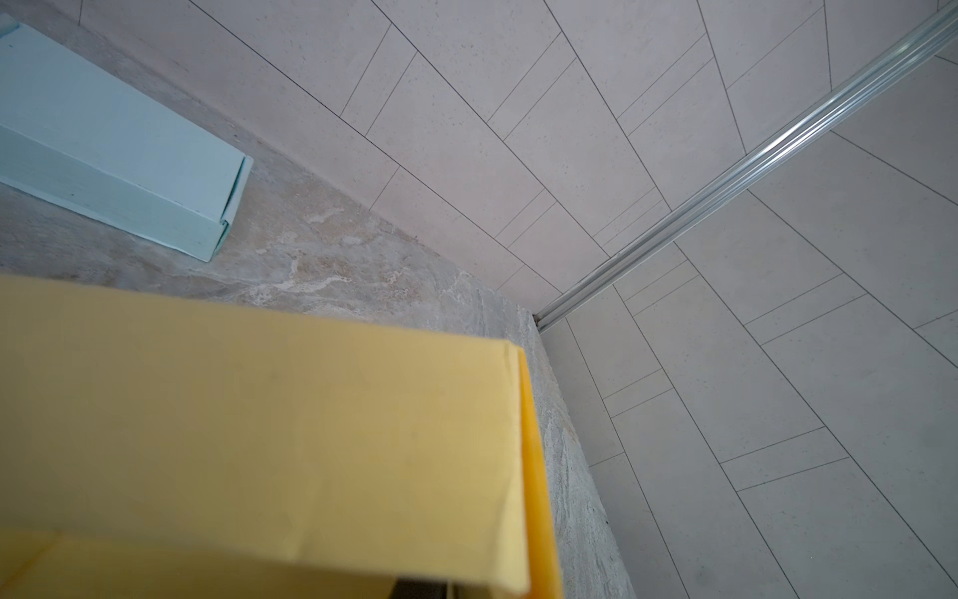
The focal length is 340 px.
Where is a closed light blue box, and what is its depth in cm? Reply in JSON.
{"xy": [104, 155], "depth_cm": 22.9}
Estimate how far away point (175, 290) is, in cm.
25.4
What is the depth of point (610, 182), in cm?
59.2
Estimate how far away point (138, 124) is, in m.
0.260
